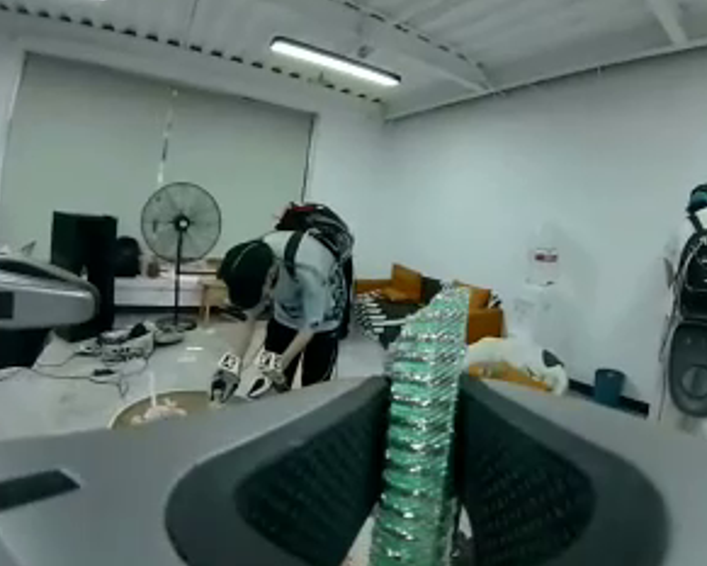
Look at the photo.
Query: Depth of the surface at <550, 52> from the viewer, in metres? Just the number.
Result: 2.42
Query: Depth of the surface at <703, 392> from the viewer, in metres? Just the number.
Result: 1.22
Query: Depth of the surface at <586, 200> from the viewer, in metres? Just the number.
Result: 2.49
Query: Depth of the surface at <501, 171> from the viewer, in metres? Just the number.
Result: 3.21
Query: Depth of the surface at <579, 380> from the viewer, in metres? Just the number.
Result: 2.64
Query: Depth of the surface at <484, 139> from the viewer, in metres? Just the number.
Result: 3.37
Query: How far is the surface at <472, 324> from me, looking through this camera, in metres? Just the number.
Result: 3.12
